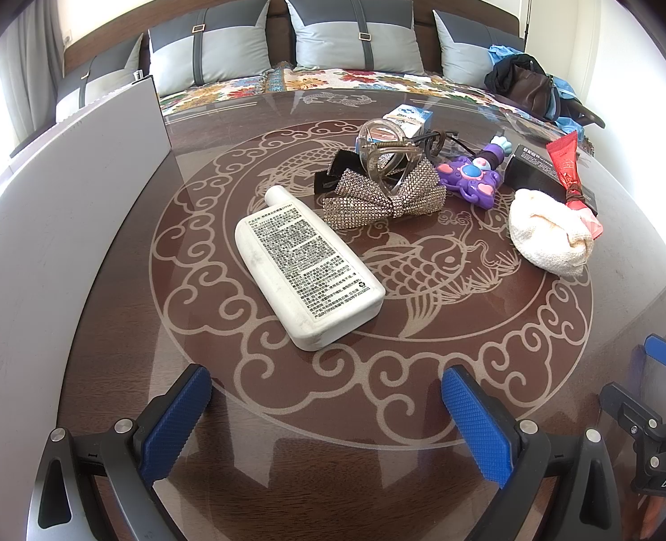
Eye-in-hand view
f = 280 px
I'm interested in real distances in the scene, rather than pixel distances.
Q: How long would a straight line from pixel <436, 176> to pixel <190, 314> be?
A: around 16.8 centimeters
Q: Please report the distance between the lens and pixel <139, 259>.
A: around 15.4 centimeters
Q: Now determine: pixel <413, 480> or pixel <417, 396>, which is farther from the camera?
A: pixel <417, 396>
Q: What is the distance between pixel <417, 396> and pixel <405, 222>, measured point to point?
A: around 11.2 centimeters
